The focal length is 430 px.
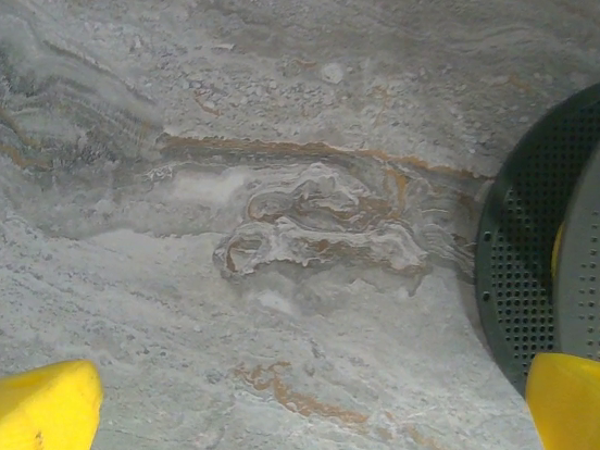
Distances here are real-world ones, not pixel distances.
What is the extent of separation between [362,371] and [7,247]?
0.18 m

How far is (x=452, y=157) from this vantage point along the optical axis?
0.21 meters

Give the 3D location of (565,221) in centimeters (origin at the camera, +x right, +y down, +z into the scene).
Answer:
(9.4, -0.1, 14.8)

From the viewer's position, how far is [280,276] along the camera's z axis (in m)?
0.21

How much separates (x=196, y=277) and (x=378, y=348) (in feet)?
0.32

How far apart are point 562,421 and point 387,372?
139mm

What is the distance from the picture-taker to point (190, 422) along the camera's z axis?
21.3 centimetres

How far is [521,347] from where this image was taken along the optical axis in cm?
21.5

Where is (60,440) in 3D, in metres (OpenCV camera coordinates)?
(-0.046, 0.041, 0.082)

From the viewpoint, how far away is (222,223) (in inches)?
8.23

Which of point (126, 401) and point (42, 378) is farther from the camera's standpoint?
point (126, 401)

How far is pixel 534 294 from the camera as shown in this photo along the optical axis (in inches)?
8.53

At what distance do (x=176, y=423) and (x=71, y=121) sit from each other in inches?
6.16

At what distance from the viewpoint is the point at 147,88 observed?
204mm

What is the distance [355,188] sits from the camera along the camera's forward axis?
0.692 feet

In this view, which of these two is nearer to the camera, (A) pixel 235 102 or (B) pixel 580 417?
(B) pixel 580 417

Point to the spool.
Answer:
[561, 232]

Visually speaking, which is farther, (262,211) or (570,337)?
(262,211)
